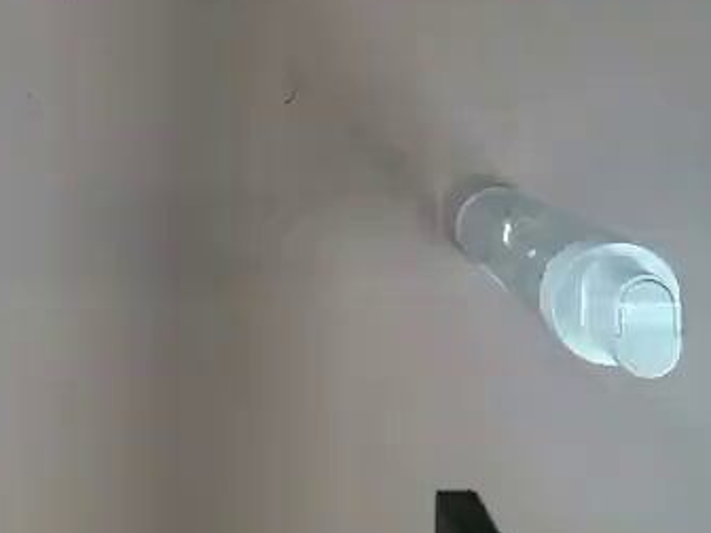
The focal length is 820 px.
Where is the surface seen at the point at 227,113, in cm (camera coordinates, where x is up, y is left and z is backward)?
(11.2, 9.3, -58.4)

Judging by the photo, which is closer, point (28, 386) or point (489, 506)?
point (28, 386)

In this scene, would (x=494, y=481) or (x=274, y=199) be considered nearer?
(x=274, y=199)

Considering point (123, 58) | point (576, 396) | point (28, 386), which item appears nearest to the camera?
point (123, 58)

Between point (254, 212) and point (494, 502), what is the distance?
294mm

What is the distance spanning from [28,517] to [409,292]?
0.35 m

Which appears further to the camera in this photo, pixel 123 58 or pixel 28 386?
pixel 28 386

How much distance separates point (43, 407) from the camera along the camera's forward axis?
0.62 meters

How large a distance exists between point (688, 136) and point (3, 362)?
53.7 cm

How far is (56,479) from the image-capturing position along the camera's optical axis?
0.63 metres

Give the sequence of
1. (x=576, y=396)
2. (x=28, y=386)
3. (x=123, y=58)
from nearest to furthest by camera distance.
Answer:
1. (x=123, y=58)
2. (x=28, y=386)
3. (x=576, y=396)

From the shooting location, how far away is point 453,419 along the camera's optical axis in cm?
65.0

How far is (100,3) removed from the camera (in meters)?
0.56

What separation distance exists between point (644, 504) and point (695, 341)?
134mm

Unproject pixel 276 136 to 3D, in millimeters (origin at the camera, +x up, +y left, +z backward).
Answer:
(95, 58, -591)

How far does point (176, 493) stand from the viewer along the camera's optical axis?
2.116 feet

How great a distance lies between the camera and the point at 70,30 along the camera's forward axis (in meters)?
0.56

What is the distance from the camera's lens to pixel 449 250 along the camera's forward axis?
621mm

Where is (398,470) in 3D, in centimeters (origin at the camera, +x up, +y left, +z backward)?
(-15.7, -3.2, -65.6)

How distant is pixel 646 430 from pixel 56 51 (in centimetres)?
52.7

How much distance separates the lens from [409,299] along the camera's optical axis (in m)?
0.63

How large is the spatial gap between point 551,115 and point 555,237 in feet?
0.59

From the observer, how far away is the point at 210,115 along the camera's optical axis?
583mm
